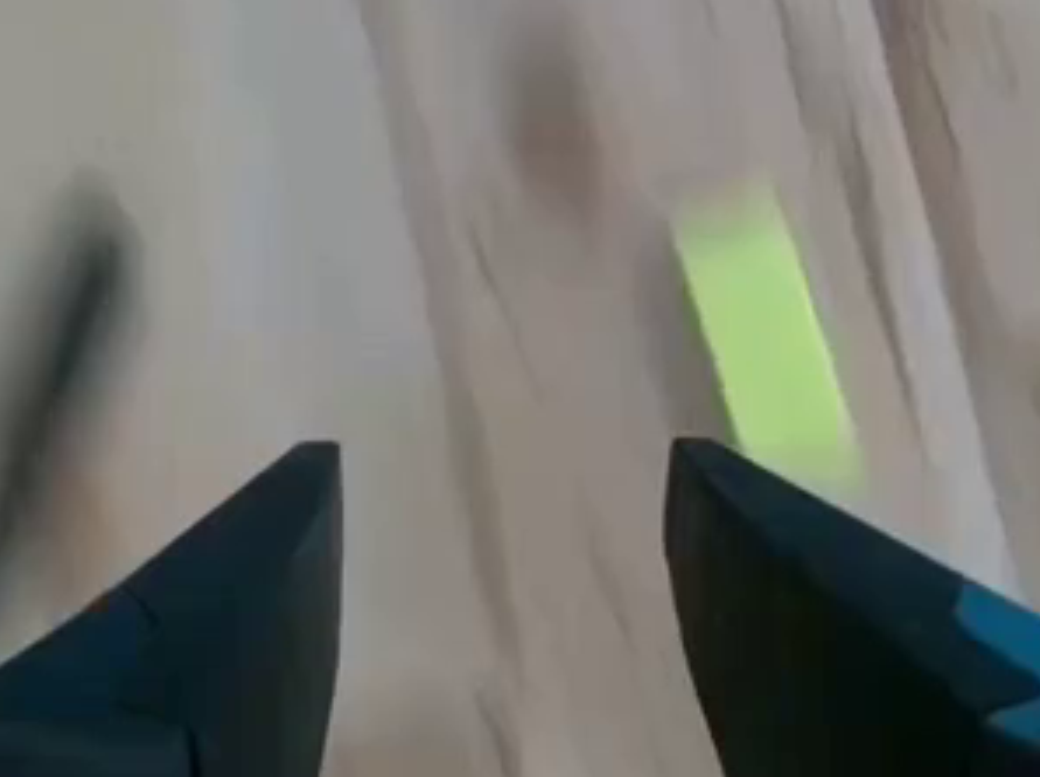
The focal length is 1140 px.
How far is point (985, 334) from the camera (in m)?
0.20
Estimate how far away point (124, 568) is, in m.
0.20
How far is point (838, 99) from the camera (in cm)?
20.7
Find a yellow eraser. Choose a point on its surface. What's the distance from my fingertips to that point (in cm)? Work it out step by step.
Where the fingertips would meet: pixel (519, 488), depth: about 10.9 cm
Yellow eraser: pixel (768, 344), depth: about 20.3 cm
Forward = object depth - fingertip depth = 20.3 - 10.9 = 9.4 cm
Right of the fingertips: about 5.4 cm
Down from the fingertips: about -1.0 cm
Straight-line distance = sqrt(forward^2 + right^2 + down^2) = sqrt(9.4^2 + 5.4^2 + (-1.0)^2) = 10.9 cm
